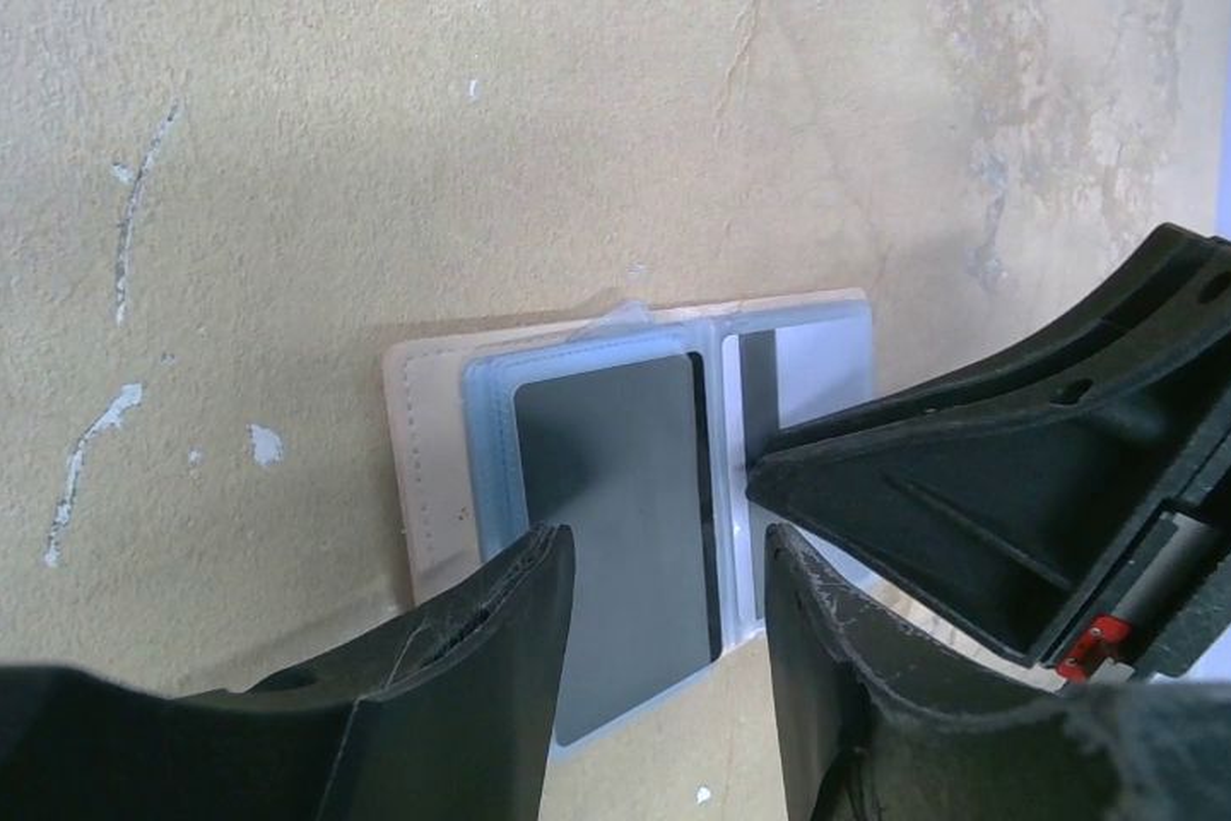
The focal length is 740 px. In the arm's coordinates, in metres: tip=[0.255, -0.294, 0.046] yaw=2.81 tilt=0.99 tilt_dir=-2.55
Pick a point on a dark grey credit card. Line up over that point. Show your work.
Dark grey credit card: at (619, 496)
Going straight down, the gripper lands at: (585, 516)
Gap right in the picture ~ 0.009 m
Gap up in the picture ~ 0.004 m
Picture right, in the arm's axes = (cos(yaw), sin(yaw)) = (cos(2.81), sin(2.81)) = (-0.946, 0.326)
Picture up, in the arm's axes = (-sin(yaw), cos(yaw)) = (-0.326, -0.946)
Move = gap right * picture right + gap up * picture up = 0.009 * (-0.946, 0.326) + 0.004 * (-0.326, -0.946) = (-0.010, -0.001) m
Target = tip + move = (0.255, -0.294) + (-0.010, -0.001) = (0.245, -0.295) m
Length of the move = sqrt((-0.010)**2 + (-0.001)**2) = 0.010 m
Lined up before moving (within 0.02 m)? 0.010 < 0.02, so yes
